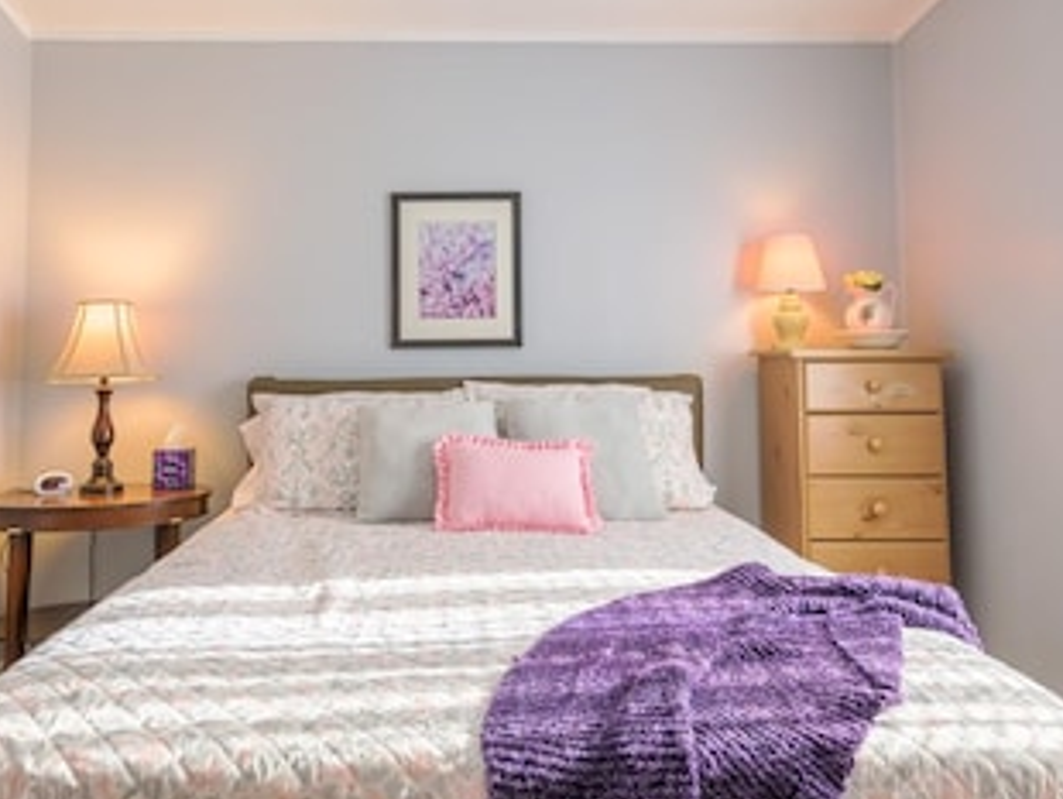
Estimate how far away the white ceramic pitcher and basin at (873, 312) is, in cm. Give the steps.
Opposite edges: (873, 270), (873, 346)
Real size: about 27.4 cm
Size in pixels = 346 - 270 = 76 px
Focal length: about 860 px
Depth = focal length * real size / size in pixels = 860 * 27.4 / 76 = 310.1 cm
